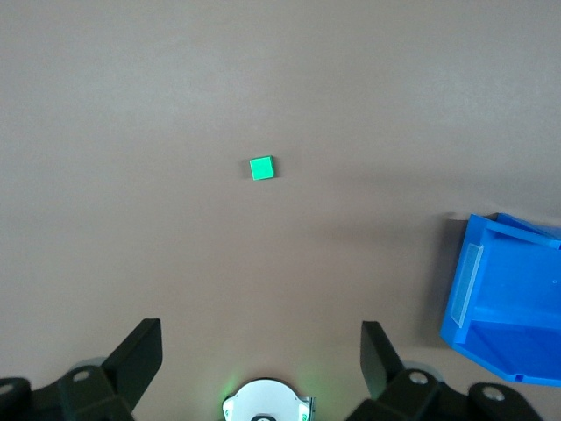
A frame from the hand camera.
<question>I need the width of the green cube. Tell me briefly.</question>
<answer>Close to 4.1 cm.</answer>
<question>In three-dimensional space, how far apart are the empty blue bin seen at column 492, row 289 and the green cube seen at column 262, row 167? Tell me briefly.</question>
<answer>I get 50.1 cm.</answer>
<question>What's the distance to the green cube from the camera position? Tell me briefly.</question>
<answer>Roughly 58.3 cm from the viewpoint.</answer>
<question>I'd like the distance from the camera to the empty blue bin. Tell me briefly.</question>
<answer>Roughly 65.5 cm from the viewpoint.</answer>
